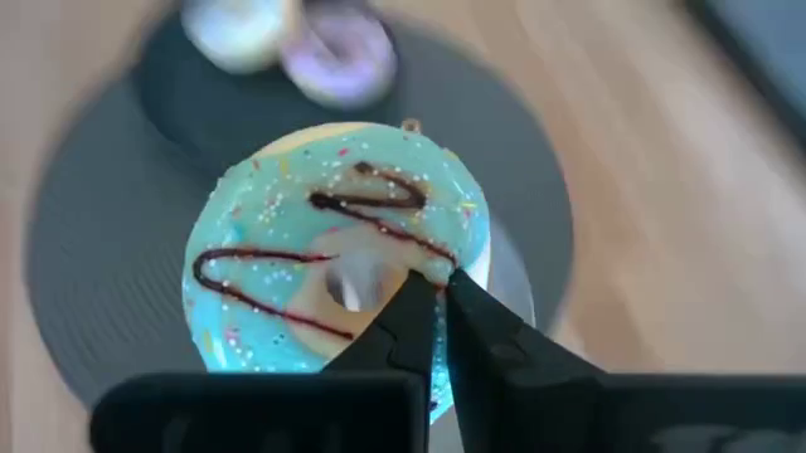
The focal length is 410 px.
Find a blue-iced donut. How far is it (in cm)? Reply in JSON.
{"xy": [354, 186], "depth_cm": 11.3}
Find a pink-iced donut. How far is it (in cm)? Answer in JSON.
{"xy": [340, 61], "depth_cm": 29.5}
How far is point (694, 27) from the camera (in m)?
0.41
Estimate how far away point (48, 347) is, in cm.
22.9
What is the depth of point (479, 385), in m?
0.07
